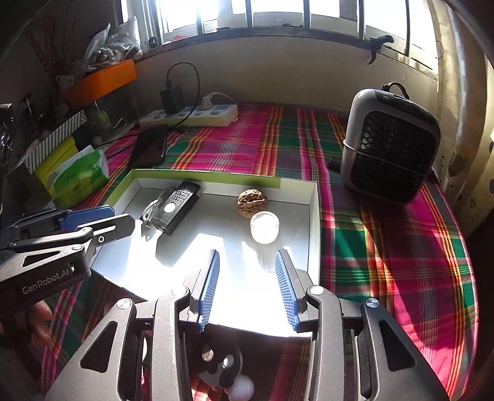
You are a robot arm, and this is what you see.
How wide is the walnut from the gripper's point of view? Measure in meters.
0.030 meters
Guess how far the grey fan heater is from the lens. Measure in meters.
0.147 meters
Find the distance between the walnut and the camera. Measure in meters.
0.187 meters
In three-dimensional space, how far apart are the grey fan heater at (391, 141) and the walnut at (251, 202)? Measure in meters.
0.167 meters
